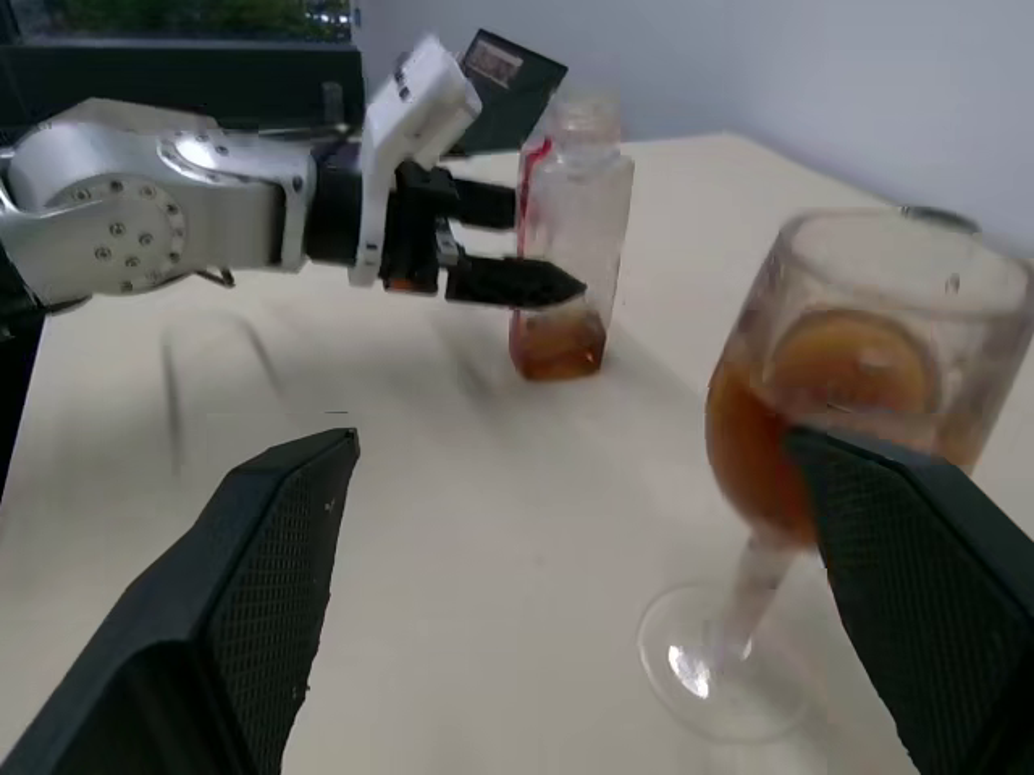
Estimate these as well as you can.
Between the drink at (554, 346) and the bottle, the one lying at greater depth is the drink.
